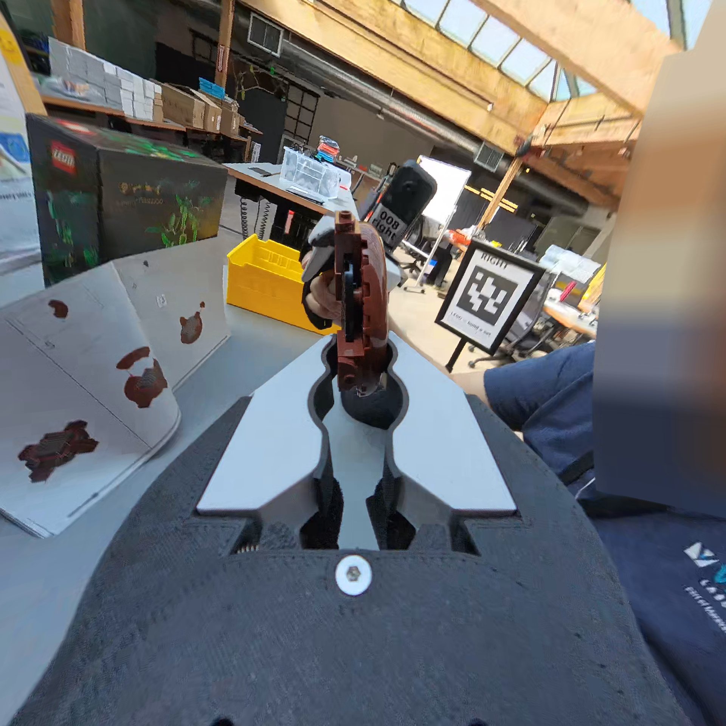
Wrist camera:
Q1. What is the distance between the camera and the dark lego box at 125,200, in centimetres? Format: JSON
A1. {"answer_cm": 28.7}

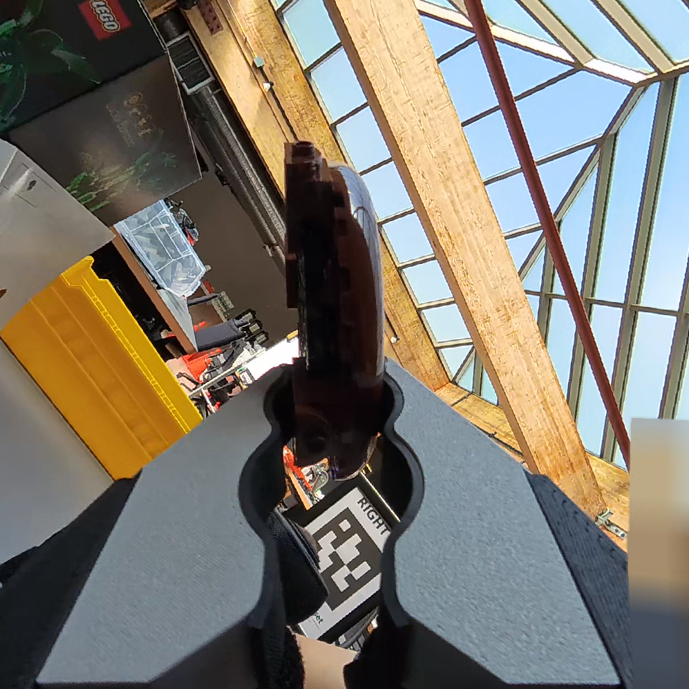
Q2. What is the distance between the camera and the yellow bin at 100,356, in centimetres? Format: JSON
A2. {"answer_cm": 61.4}

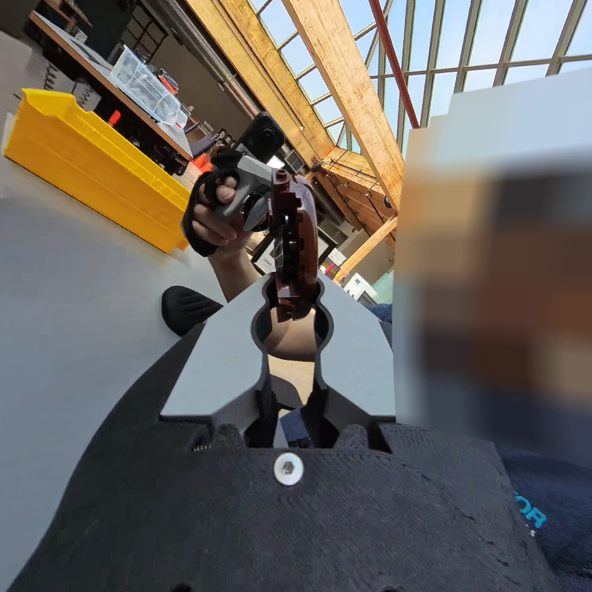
Q3. What is the distance between the camera and the brown lego assembly at 293,230, in centimetres? Format: JSON
A3. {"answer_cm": 11.1}

